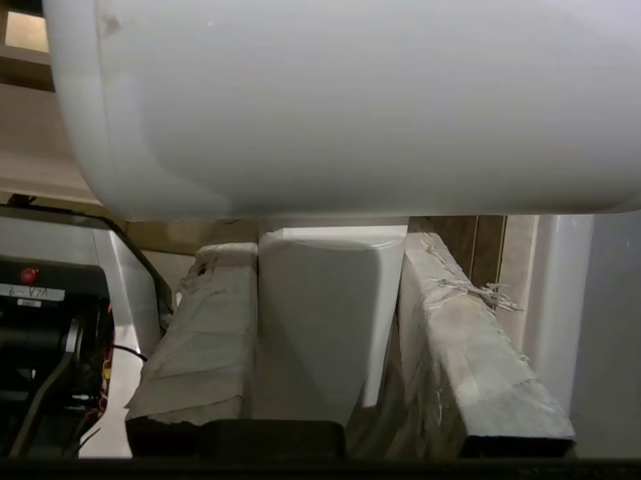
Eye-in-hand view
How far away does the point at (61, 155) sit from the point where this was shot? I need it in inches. about 26.0 inches
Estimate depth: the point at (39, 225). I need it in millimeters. about 680 millimeters
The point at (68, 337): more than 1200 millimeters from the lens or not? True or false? false
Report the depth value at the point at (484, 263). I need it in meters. about 0.574 meters
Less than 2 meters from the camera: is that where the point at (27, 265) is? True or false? true
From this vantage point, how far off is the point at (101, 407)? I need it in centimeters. about 75.1 centimeters
